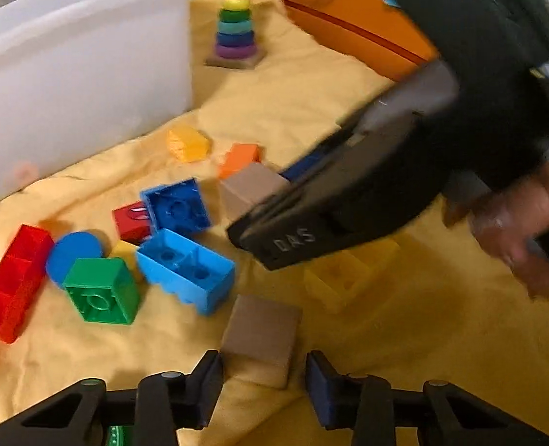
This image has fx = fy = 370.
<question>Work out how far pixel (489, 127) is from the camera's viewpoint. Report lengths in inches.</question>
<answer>3.2 inches</answer>
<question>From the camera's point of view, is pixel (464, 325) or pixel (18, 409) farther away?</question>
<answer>pixel (464, 325)</answer>
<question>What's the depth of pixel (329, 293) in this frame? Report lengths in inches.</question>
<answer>6.4 inches</answer>
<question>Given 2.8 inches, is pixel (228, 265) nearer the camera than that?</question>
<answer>no</answer>
